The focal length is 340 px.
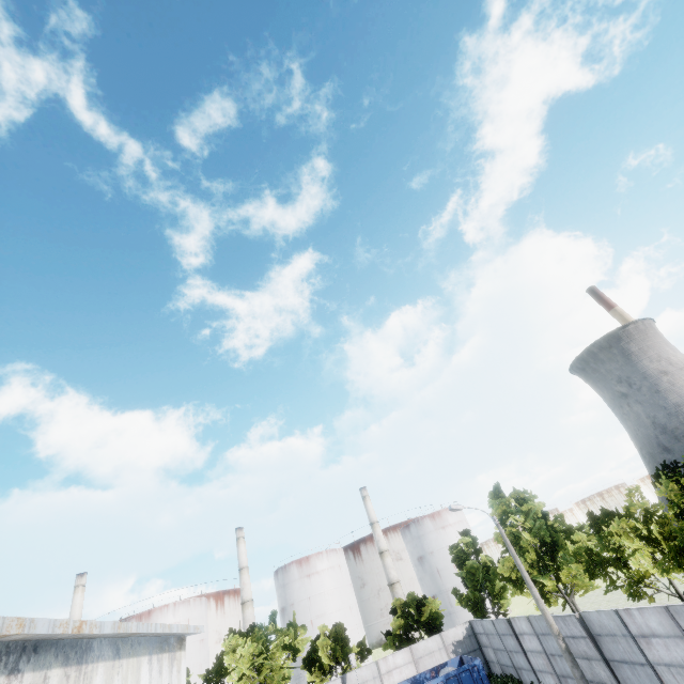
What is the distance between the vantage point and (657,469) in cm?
1633

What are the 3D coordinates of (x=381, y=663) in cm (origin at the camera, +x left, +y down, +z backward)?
(-325, 2676, -2850)

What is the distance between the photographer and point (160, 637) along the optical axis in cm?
905

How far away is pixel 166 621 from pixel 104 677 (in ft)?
207

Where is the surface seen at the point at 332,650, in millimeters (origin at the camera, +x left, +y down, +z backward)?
(785, 26652, -29562)

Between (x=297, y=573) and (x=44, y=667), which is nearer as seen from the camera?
(x=44, y=667)

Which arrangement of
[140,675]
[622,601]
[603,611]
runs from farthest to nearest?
1. [622,601]
2. [603,611]
3. [140,675]

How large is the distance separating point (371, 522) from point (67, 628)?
65.3m

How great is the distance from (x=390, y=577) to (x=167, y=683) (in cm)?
5889

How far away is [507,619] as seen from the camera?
23.9 meters

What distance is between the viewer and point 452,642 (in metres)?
29.5

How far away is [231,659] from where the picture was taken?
1203 inches

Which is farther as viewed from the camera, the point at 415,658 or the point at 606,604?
the point at 606,604

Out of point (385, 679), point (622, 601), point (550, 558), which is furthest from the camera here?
point (622, 601)

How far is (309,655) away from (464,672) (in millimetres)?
14541

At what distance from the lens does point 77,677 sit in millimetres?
5836

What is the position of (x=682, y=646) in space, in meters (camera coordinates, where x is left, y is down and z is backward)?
(-12.57, 11.23, -12.63)

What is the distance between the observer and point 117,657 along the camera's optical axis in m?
7.02

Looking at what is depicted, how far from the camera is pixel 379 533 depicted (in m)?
61.8

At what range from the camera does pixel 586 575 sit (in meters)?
21.3

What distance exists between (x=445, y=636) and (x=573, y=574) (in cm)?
1460

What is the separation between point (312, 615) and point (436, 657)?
1260 inches

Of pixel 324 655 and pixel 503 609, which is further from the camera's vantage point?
pixel 503 609
